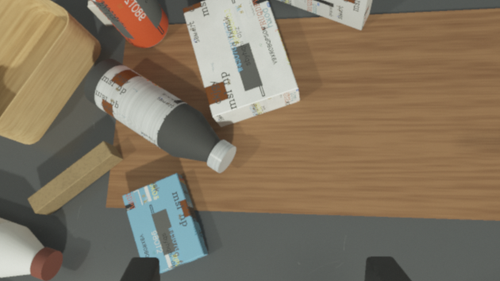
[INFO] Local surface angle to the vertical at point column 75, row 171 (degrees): 90
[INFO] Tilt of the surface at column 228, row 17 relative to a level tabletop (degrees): 0
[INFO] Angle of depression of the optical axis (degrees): 73
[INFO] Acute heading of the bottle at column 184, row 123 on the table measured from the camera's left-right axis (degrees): 34
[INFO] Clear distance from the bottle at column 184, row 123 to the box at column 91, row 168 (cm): 2.6
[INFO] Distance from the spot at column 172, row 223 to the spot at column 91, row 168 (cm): 10.4
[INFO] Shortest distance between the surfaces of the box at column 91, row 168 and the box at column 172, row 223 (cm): 4.0
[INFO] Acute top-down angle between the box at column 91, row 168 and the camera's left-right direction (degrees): 36
